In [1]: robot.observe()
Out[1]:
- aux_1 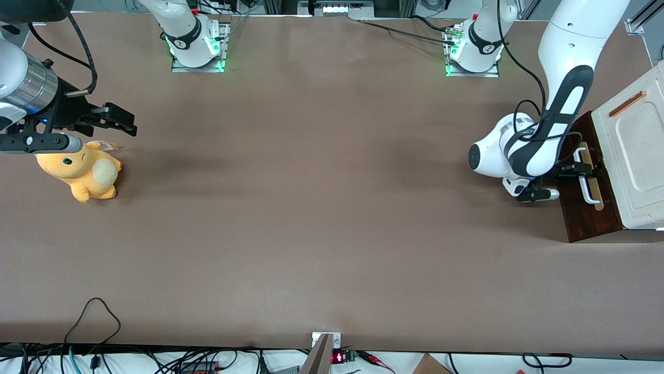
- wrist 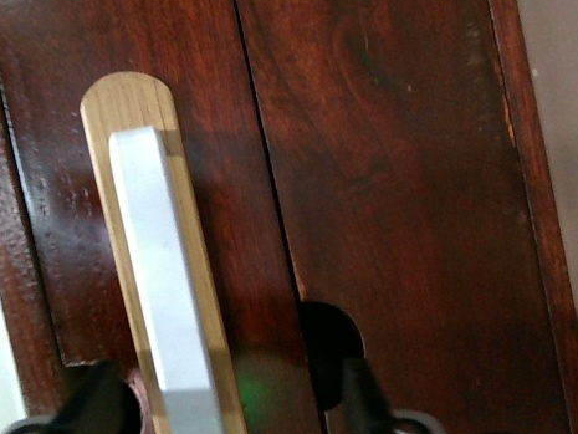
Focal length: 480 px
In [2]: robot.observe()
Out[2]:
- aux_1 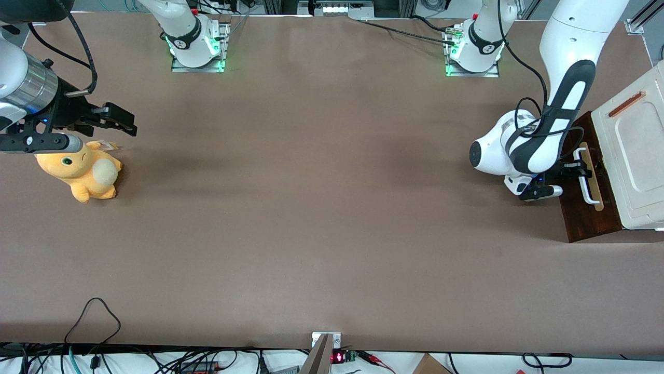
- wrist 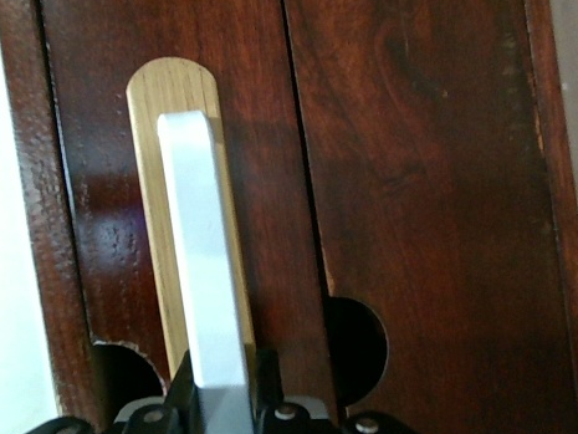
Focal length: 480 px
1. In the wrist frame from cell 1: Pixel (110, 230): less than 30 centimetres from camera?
yes
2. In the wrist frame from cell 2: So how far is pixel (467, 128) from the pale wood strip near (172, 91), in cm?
about 11.1 centimetres
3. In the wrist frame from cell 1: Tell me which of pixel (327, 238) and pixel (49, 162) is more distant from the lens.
pixel (327, 238)
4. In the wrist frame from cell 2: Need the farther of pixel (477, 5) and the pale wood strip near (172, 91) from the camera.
pixel (477, 5)
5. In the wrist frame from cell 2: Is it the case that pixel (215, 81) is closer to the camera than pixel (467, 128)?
yes
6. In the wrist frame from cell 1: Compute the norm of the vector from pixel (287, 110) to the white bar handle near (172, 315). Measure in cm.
about 8.0 centimetres
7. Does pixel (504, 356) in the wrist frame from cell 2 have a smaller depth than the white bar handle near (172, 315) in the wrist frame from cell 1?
no
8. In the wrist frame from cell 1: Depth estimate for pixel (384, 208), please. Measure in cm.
about 17.8 centimetres
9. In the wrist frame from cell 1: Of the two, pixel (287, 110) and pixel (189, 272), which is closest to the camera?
pixel (189, 272)
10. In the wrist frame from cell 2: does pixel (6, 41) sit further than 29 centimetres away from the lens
no
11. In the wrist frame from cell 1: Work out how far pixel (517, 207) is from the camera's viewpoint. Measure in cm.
about 19.1 centimetres
